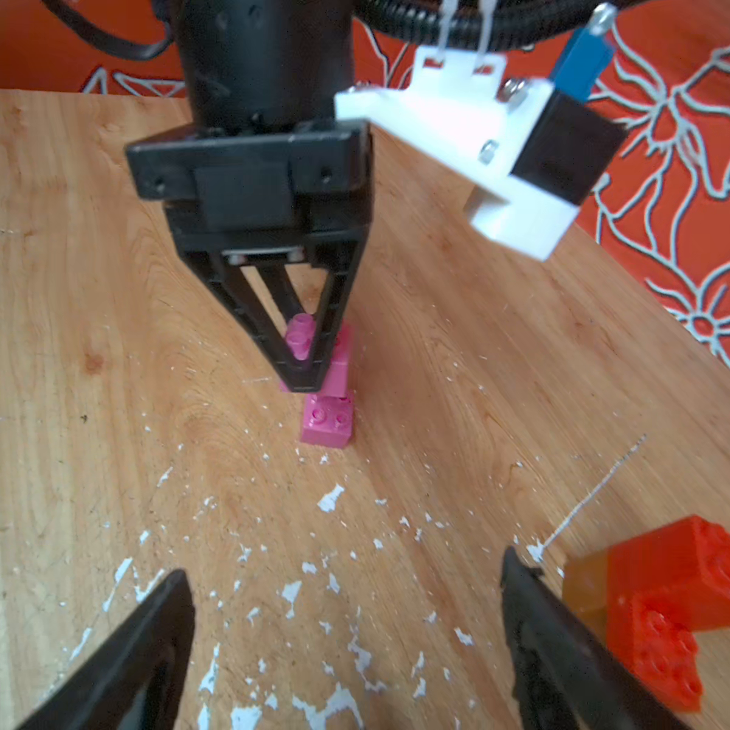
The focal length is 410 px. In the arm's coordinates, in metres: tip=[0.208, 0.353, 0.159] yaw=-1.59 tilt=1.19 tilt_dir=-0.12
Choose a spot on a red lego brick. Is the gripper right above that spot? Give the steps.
Red lego brick: at (686, 566)
Where the gripper would land: (276, 665)
Error right in the image ≈ 0.174 m
Error up in the image ≈ 0.032 m
Image right, in the arm's axes = (cos(yaw), sin(yaw)) = (cos(-1.59), sin(-1.59)) = (-0.019, -1.000)
Image up, in the arm's axes = (-sin(yaw), cos(yaw)) = (1.000, -0.019)
Move = error right × image right + error up × image up = 0.174 × (-0.019, -1.000) + 0.032 × (1.000, -0.019) = (0.029, -0.175) m
New position = tip + move = (0.208, 0.353) + (0.029, -0.175) = (0.237, 0.178) m
Length of the move = √(0.029² + (-0.175)²) = 0.177 m
Lined up (within 0.02 m)? 0.177 ≥ 0.02, so no
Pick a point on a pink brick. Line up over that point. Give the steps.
Pink brick: at (325, 429)
Where the gripper would land: (276, 665)
Error right in the image ≈ 0.016 m
Error up in the image ≈ 0.116 m
Image right, in the arm's axes = (cos(yaw), sin(yaw)) = (cos(-1.59), sin(-1.59)) = (-0.019, -1.000)
Image up, in the arm's axes = (-sin(yaw), cos(yaw)) = (1.000, -0.019)
Move = error right × image right + error up × image up = 0.016 × (-0.019, -1.000) + 0.116 × (1.000, -0.019) = (0.116, -0.018) m
New position = tip + move = (0.208, 0.353) + (0.116, -0.018) = (0.324, 0.335) m
Length of the move = √(0.116² + (-0.018)²) = 0.117 m
Lined up before moving (within 0.02 m)? 0.117 ≥ 0.02, so no
